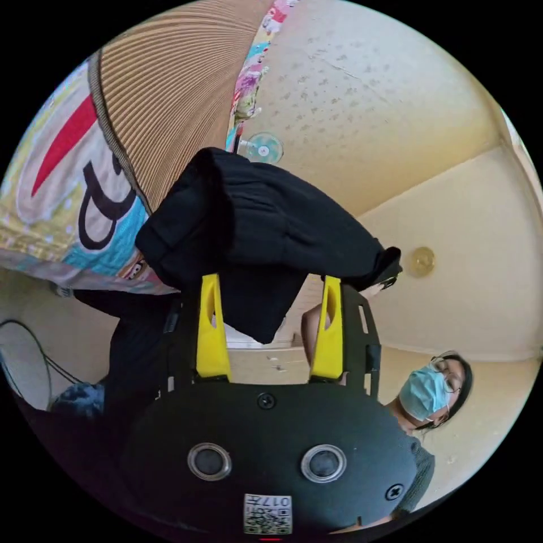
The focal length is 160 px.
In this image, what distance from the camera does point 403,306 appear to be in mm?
1711

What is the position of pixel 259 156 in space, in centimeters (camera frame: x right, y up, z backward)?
(-14.0, 115.8, -127.1)

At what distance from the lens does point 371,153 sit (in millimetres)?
1335

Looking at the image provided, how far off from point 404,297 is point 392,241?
31.60 inches

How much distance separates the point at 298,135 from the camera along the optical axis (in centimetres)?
126.1

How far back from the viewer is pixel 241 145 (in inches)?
48.05

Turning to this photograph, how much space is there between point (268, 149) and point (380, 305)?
2.458m

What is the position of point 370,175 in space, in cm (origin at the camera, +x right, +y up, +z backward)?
(133.4, 141.0, -169.5)

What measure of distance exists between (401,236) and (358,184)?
957 mm

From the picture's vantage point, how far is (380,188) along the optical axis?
1.905m

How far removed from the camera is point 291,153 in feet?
4.948

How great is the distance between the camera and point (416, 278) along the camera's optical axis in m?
1.555

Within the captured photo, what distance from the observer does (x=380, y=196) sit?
206.9 centimetres

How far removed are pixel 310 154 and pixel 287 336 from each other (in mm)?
2752

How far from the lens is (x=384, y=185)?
182.8cm

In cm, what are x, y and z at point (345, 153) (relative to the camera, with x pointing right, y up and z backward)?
(84.1, 146.5, -141.9)
